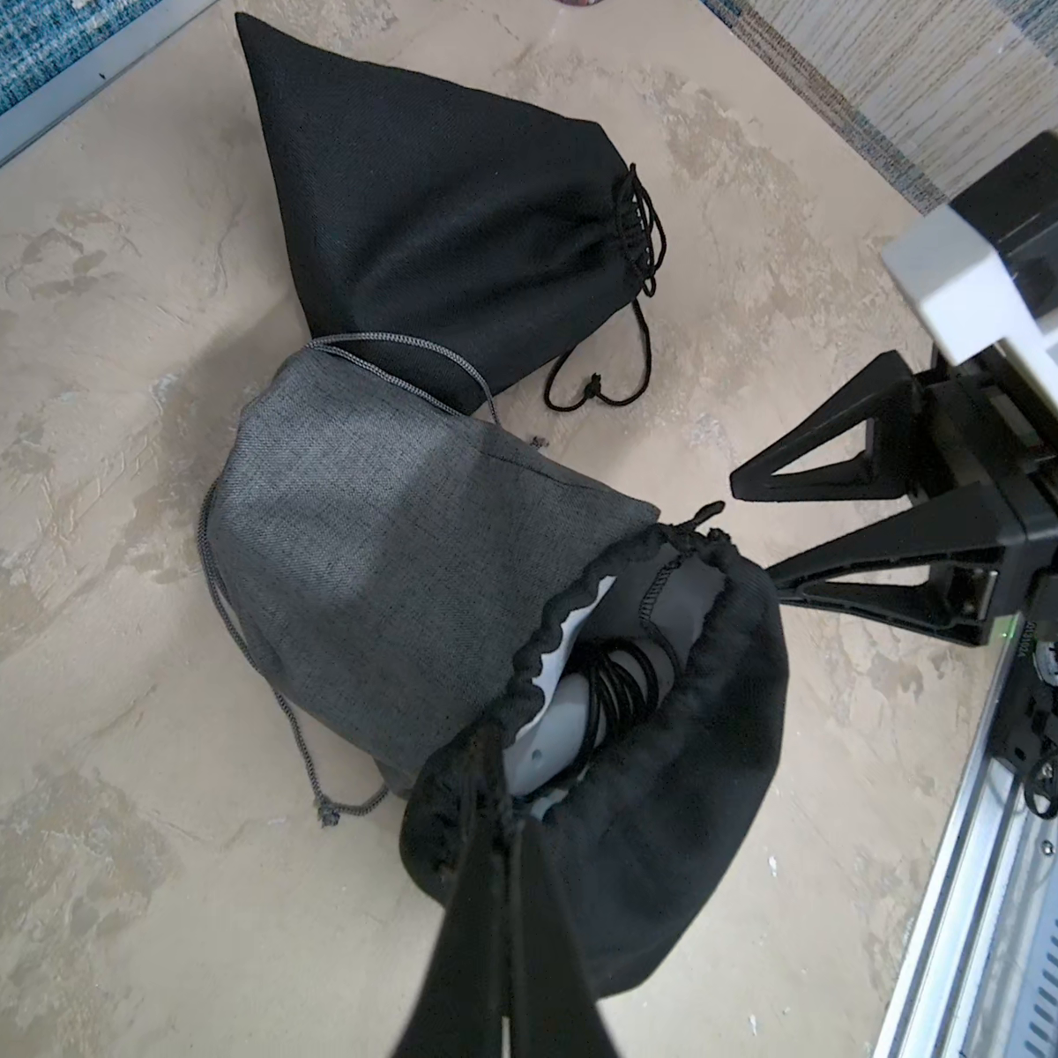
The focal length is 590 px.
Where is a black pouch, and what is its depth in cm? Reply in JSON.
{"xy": [464, 207], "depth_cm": 30.0}
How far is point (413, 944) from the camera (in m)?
0.31
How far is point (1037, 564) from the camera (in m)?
0.19
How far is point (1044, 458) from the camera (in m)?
0.19
